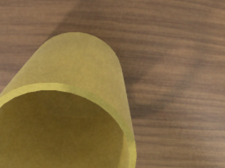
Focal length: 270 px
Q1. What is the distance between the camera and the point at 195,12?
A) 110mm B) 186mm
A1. B

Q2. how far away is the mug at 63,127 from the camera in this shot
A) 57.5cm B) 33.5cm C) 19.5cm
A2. C

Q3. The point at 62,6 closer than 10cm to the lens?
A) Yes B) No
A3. B

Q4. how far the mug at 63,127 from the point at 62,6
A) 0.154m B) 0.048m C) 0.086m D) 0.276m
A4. C

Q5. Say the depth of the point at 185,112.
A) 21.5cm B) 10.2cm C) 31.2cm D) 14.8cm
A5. A

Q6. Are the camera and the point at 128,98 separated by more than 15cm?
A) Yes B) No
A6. A

